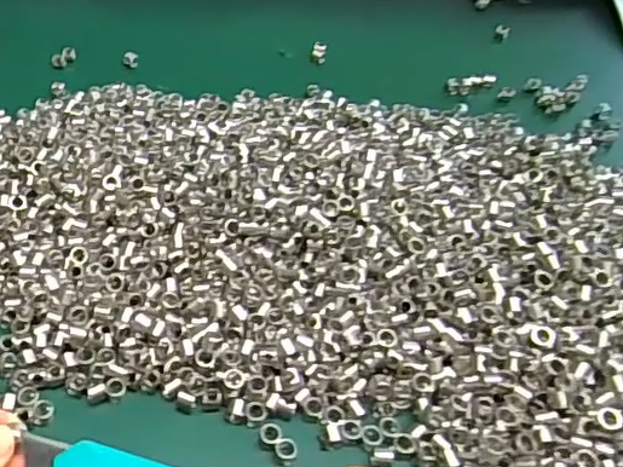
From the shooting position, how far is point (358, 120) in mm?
516

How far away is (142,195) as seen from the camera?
41.9cm

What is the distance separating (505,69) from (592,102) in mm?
72

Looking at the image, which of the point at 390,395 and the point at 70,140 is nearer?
the point at 390,395

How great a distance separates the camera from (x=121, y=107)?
48.8 cm

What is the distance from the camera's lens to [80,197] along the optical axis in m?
0.417

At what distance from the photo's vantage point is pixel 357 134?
0.500 m

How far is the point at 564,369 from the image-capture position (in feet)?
1.244

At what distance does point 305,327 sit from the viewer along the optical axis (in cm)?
38.3

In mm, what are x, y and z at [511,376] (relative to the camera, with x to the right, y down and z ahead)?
(99, 72, 385)

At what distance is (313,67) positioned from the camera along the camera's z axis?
0.586 m

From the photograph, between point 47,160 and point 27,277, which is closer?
point 27,277

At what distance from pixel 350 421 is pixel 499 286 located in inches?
4.79

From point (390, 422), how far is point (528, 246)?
0.146 metres

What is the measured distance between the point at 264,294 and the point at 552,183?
0.219 metres

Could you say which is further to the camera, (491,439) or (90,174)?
(90,174)

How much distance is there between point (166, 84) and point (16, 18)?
0.167m

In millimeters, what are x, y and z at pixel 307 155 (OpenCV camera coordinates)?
(-4, -50, 447)

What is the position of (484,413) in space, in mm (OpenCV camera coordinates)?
(83, 88, 370)

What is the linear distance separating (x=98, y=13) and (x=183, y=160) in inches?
10.03

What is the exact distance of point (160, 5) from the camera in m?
0.635
